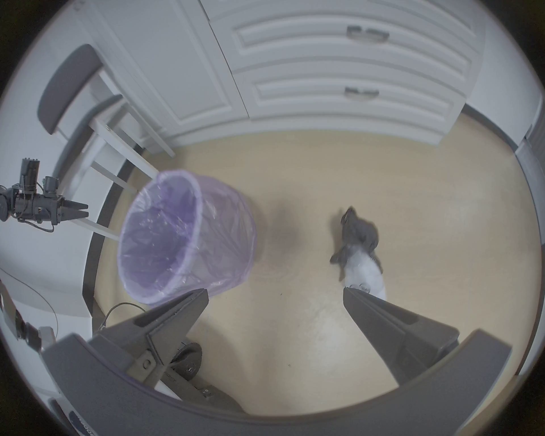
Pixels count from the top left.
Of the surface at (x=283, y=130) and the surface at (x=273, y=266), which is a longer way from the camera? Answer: The surface at (x=283, y=130)
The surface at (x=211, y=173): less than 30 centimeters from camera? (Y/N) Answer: N
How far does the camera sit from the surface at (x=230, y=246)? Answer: About 21.8 centimeters
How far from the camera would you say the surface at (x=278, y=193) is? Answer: About 44.6 centimeters
